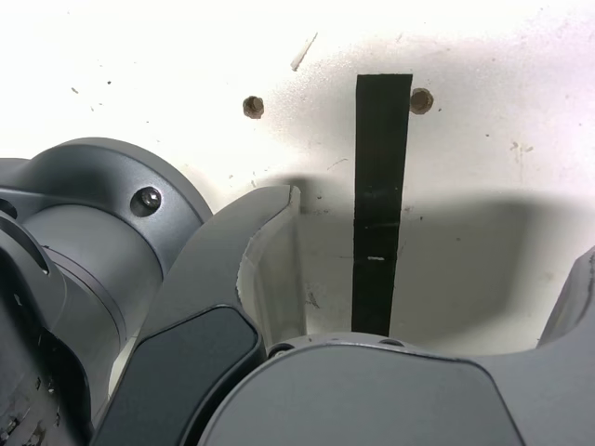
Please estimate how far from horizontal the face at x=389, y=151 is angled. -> Around 0°
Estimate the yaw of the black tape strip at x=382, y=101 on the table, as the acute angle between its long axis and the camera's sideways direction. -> Around 87°
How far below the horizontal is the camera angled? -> Around 60°
